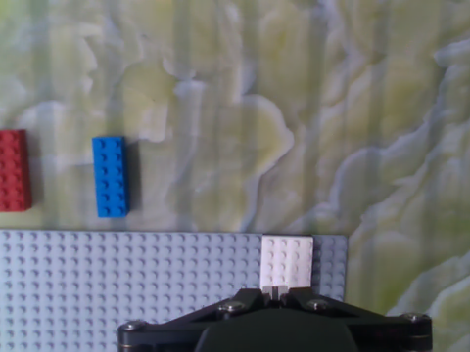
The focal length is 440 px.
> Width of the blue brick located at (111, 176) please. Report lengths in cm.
1.8 cm
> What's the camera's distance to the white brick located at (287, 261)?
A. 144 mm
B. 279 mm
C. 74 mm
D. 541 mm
B. 279 mm
